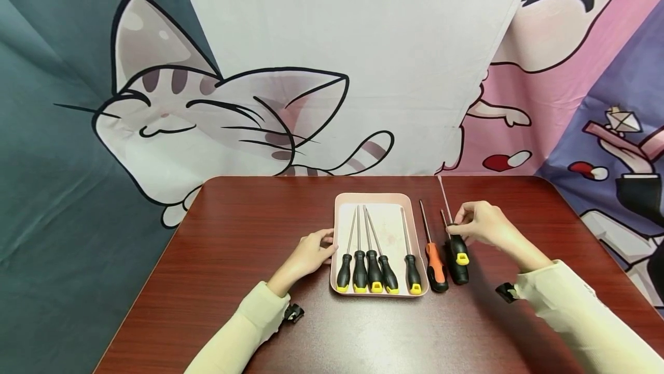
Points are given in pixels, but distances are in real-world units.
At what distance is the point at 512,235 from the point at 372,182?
404 mm

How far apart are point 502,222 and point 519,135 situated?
13.84 inches

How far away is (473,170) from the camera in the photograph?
2.257ft

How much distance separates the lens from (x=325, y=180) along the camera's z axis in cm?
73.4

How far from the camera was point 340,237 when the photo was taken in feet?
1.874

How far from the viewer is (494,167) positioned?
0.674 meters

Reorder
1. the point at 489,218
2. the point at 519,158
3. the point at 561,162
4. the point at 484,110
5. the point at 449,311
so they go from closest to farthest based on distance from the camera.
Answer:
the point at 489,218, the point at 449,311, the point at 484,110, the point at 561,162, the point at 519,158

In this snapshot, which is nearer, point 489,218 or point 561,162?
point 489,218

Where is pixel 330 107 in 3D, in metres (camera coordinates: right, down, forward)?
(-0.006, -0.194, 0.528)

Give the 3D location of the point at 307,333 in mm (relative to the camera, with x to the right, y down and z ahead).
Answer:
(-47, 297, 444)

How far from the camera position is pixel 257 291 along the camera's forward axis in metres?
0.395

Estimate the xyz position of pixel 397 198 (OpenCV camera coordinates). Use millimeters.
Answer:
(172, 34, 654)

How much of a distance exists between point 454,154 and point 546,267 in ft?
1.274

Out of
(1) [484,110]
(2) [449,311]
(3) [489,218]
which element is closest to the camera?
(3) [489,218]

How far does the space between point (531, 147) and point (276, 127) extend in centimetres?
64.7

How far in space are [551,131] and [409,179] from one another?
0.336 meters

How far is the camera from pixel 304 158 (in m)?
0.670

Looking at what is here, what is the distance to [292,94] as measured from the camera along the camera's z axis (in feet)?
1.650

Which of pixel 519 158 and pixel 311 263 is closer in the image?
pixel 311 263

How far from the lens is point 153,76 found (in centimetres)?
47.5

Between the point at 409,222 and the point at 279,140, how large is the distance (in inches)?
15.42

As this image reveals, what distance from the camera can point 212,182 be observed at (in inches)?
29.37

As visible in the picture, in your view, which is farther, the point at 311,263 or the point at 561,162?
the point at 561,162
